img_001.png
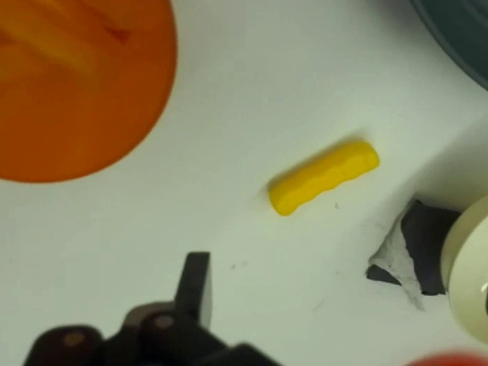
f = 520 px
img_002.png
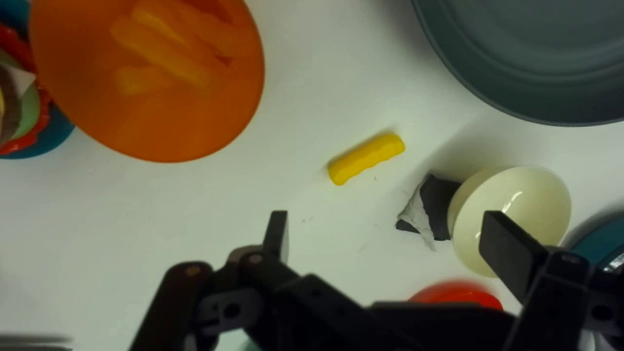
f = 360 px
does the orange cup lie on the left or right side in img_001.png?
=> left
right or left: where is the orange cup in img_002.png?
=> left
